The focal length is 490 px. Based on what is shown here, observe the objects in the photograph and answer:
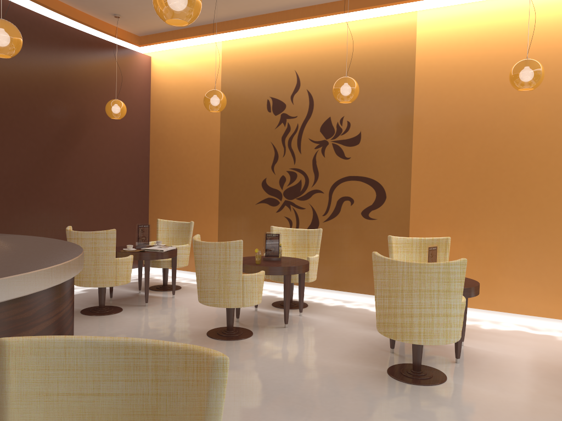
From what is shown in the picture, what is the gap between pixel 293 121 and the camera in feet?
23.6

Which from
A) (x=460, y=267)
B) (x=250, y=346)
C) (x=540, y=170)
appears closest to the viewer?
(x=460, y=267)

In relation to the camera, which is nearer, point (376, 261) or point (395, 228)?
point (376, 261)

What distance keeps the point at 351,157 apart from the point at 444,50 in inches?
70.7

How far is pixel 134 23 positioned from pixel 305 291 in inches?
191

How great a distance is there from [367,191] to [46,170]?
444 centimetres

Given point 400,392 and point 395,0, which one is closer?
point 400,392

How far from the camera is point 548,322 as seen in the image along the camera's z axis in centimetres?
575

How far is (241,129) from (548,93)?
13.9 ft

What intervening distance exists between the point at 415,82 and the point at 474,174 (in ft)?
4.63

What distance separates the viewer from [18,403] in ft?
4.84

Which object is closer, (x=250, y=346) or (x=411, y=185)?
(x=250, y=346)

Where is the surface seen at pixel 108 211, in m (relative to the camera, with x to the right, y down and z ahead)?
(-2.77, 0.02, 7.84)

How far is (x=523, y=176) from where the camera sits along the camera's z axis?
574 cm

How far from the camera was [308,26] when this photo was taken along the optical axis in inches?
276

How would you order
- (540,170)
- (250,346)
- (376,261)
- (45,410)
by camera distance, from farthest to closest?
(540,170) > (250,346) > (376,261) > (45,410)

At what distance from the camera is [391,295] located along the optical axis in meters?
3.77

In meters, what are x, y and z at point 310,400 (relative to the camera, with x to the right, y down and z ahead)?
(0.21, 1.36, 3.47)

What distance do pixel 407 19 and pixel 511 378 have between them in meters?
4.55

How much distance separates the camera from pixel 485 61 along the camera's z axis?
592 centimetres

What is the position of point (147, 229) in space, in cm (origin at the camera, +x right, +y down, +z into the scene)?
(-180, 26, 657)

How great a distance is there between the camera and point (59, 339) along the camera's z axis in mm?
1563

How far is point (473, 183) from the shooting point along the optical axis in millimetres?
6015
